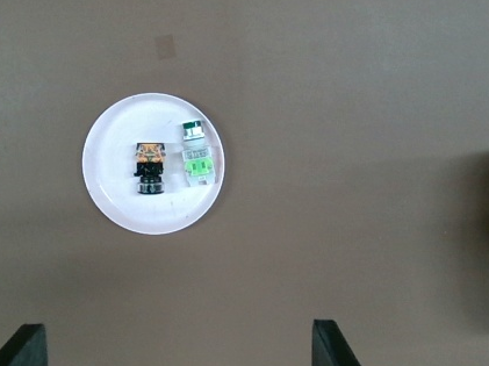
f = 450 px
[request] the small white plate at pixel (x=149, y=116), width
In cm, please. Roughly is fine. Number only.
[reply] 18
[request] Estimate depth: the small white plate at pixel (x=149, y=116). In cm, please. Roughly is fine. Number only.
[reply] 59
